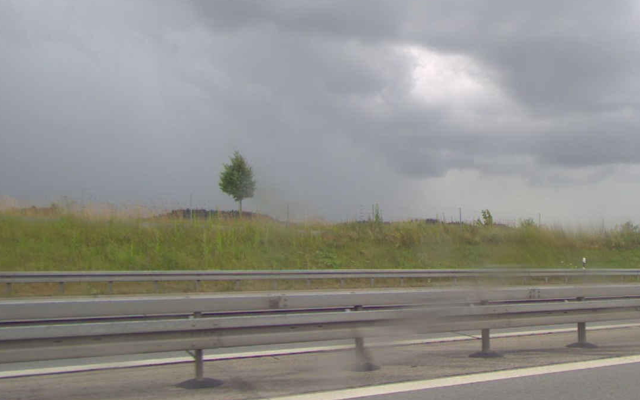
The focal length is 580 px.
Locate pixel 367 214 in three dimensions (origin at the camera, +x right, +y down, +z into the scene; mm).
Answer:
(2315, 645, 27899)

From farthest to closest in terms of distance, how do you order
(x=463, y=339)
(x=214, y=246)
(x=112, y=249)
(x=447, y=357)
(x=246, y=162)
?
(x=246, y=162) > (x=214, y=246) > (x=112, y=249) > (x=463, y=339) > (x=447, y=357)

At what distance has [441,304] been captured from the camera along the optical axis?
737 cm

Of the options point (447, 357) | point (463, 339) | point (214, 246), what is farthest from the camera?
point (214, 246)

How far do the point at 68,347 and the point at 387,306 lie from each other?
348 centimetres

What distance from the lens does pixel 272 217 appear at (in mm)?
25796

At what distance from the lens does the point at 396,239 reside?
88.3ft

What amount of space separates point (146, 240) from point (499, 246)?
16.7 metres

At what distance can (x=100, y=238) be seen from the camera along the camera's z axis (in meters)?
22.4

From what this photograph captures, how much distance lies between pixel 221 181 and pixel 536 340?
24.2m

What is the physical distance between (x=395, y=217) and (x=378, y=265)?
242 inches

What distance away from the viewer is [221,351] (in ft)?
28.2

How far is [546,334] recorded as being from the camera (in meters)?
9.81

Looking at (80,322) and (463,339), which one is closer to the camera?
(80,322)

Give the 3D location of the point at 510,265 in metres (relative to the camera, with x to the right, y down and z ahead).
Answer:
(8.69, 2.84, 25.55)

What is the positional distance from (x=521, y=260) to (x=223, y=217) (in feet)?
46.6

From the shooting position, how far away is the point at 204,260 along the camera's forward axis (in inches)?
879

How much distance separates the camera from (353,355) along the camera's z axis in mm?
7951

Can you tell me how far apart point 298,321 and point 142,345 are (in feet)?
5.46

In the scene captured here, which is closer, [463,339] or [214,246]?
[463,339]

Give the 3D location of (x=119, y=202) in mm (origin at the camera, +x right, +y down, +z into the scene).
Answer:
(-7823, 145, 24392)

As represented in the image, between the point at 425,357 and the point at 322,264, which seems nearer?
the point at 425,357

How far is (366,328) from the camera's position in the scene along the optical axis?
6961mm
